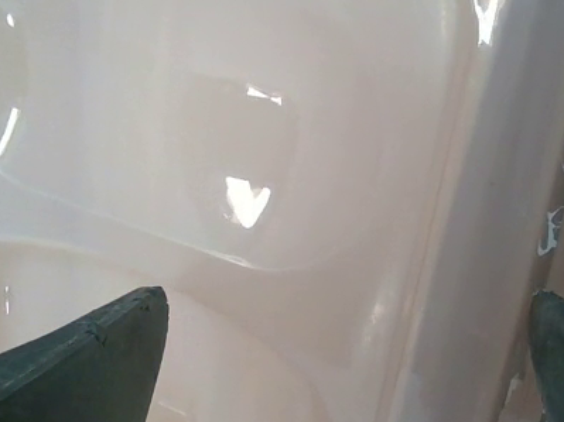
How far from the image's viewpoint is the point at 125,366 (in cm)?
12.9

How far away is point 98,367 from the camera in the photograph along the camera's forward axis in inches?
4.55

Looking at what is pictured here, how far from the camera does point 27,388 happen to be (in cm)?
9.3

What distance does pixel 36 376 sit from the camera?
9.5 centimetres

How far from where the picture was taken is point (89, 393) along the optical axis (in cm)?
11.2
